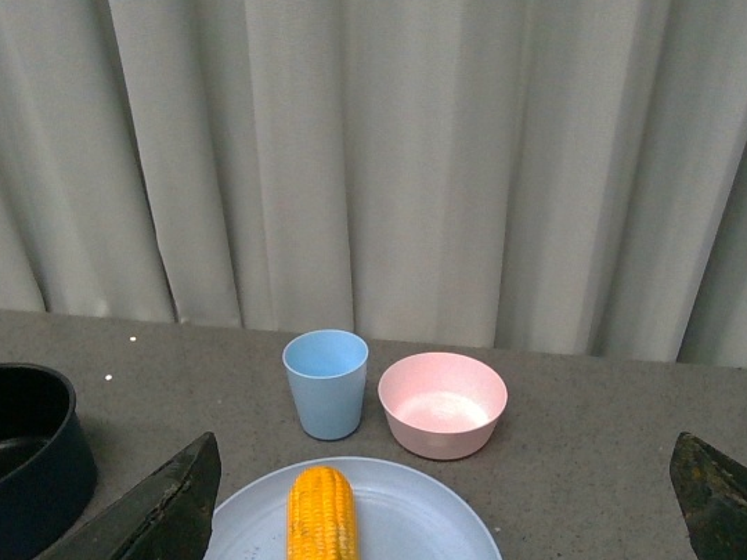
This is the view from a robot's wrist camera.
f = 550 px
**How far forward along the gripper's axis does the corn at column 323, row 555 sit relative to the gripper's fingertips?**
15.3 centimetres from the fingertips.

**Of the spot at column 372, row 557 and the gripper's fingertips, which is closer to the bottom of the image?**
The spot at column 372, row 557 is closer to the bottom edge than the gripper's fingertips.

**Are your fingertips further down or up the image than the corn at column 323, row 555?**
The fingertips are further up in the image.

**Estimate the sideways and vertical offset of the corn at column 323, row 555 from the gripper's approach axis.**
Move the gripper 5.1 centimetres left and 23.4 centimetres down.

